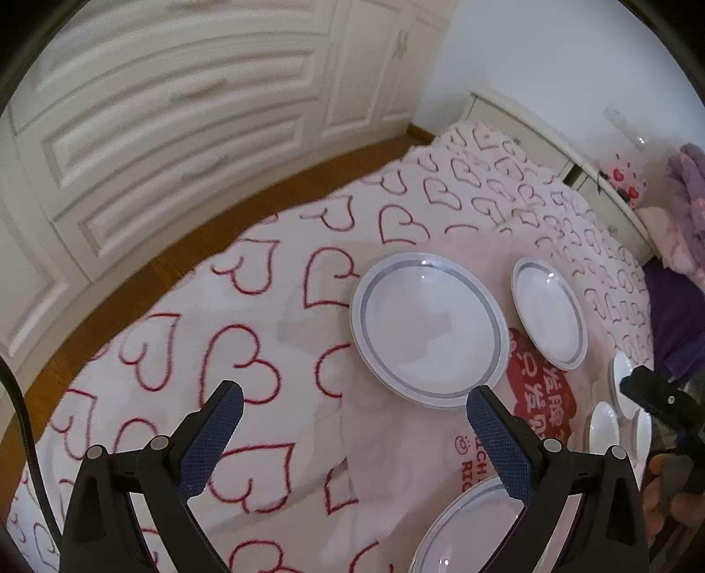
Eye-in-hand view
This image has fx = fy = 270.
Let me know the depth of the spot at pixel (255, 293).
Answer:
10.8 inches
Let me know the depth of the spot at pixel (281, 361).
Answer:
9.8 inches
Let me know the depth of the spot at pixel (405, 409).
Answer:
9.8 inches
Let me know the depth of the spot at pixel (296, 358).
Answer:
10.0 inches
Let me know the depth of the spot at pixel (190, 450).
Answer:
2.4 inches
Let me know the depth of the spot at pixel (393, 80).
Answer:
30.3 inches
